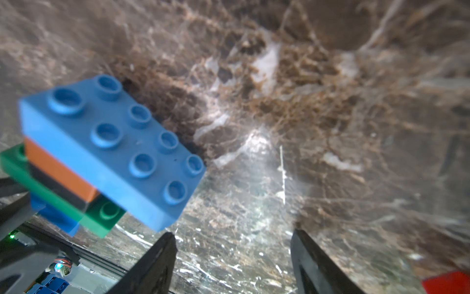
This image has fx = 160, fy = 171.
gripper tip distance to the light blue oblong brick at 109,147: 8 centimetres
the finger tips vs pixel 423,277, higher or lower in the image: higher
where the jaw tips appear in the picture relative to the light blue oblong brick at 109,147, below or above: below
